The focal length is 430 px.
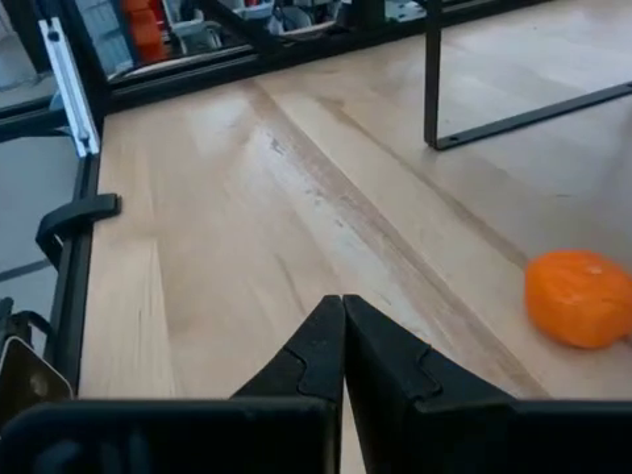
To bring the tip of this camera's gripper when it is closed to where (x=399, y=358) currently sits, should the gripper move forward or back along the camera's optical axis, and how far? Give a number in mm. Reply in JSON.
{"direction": "back", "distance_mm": 39}

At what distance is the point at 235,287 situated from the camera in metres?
0.235

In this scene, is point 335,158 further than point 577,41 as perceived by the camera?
No

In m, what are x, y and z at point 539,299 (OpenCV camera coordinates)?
(0.093, 0.026, 0.180)

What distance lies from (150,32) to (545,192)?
2.433 metres

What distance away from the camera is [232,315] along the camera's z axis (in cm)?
21.9

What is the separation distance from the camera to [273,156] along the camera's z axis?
0.355 meters

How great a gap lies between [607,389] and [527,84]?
0.320 m

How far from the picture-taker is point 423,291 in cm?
21.6

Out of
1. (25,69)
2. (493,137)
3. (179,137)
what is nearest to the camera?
(493,137)

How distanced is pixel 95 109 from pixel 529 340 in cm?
48.8

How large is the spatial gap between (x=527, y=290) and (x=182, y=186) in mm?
254

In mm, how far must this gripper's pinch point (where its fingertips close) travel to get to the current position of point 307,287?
120

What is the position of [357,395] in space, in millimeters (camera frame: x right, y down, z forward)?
(8, 32, 86)

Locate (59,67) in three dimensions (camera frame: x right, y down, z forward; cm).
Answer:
(-25.9, -17.1, 41.7)

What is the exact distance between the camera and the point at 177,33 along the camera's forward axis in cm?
186.1

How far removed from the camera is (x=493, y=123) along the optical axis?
348 millimetres

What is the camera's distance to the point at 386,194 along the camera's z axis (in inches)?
11.34

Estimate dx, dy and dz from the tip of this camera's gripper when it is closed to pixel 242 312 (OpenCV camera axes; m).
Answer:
(-0.044, 0.020, 0.110)

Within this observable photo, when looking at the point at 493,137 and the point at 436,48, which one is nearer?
the point at 436,48

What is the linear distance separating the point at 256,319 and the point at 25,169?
2.842 metres

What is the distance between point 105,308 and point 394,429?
214 millimetres

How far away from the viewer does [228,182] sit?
328 mm

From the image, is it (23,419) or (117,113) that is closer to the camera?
(23,419)

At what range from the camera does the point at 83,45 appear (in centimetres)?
44.9

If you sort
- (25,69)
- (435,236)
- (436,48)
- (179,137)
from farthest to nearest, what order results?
(25,69), (179,137), (436,48), (435,236)

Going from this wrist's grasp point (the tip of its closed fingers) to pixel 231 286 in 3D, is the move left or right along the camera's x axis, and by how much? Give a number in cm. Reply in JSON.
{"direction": "left", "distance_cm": 5.4}
